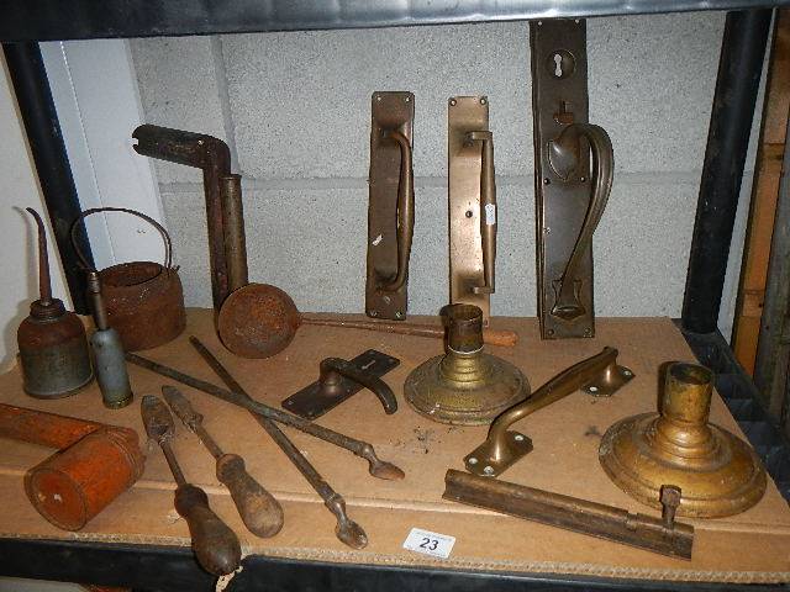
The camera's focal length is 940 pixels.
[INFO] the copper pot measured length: 0.2 m
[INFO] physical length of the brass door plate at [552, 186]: 0.4 m
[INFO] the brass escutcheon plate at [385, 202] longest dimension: 0.3 m
